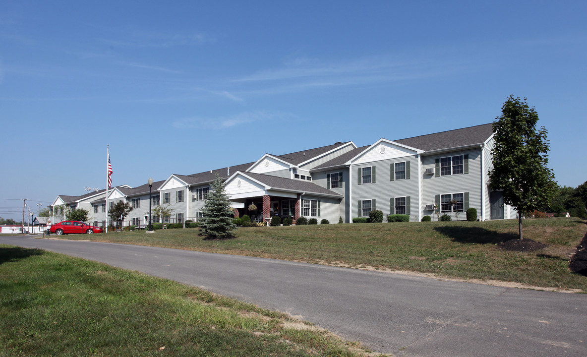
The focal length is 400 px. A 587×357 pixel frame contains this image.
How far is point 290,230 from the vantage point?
86.1 feet

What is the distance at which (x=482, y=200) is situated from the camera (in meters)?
26.5

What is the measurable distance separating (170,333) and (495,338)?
15.9 feet

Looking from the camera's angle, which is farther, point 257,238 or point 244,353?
point 257,238

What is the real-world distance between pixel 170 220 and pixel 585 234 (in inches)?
1576

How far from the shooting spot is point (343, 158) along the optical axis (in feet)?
122

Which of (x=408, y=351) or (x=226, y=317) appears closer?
(x=408, y=351)

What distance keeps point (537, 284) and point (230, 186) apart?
26665 millimetres

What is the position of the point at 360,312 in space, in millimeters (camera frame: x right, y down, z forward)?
(1282, 2549, 7723)

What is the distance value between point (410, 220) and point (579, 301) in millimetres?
20857

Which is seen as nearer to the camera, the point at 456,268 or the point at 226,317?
the point at 226,317

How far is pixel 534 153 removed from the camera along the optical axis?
16516mm

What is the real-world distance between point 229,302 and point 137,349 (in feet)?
10.3

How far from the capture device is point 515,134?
54.5 ft

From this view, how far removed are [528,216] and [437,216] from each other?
8.01m

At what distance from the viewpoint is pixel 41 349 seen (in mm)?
5090

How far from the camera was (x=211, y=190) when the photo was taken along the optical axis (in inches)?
1020

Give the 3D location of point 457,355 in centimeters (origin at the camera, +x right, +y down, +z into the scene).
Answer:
(221, 238, 544)

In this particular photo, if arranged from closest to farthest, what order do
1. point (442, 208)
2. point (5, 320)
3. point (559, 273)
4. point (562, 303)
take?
point (5, 320)
point (562, 303)
point (559, 273)
point (442, 208)

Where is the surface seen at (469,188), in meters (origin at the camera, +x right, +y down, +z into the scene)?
(11.82, 0.65, 27.22)

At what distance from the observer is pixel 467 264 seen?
46.2 feet

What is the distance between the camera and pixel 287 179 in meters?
34.8

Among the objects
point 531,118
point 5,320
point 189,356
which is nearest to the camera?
point 189,356
